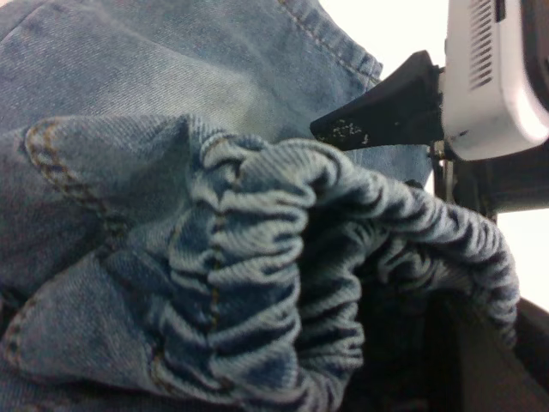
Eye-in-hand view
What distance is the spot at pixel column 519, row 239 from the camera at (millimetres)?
about 431 mm
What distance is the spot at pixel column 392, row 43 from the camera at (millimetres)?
about 401 mm
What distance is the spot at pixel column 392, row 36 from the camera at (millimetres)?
about 402 mm
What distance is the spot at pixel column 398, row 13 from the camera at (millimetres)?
about 410 mm
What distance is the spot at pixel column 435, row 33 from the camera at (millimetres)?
about 428 mm
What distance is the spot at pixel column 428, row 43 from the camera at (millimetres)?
about 422 mm
